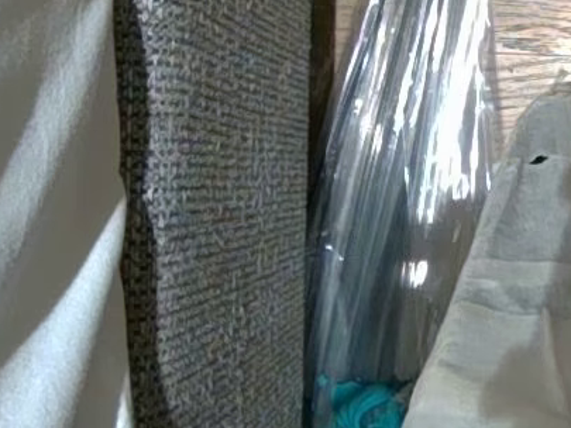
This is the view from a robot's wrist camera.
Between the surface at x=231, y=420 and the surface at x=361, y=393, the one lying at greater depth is the surface at x=361, y=393.
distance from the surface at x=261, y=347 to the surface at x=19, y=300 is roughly 193 millimetres
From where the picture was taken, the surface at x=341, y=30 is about 594 millimetres away.
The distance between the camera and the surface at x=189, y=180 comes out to 315 millimetres.
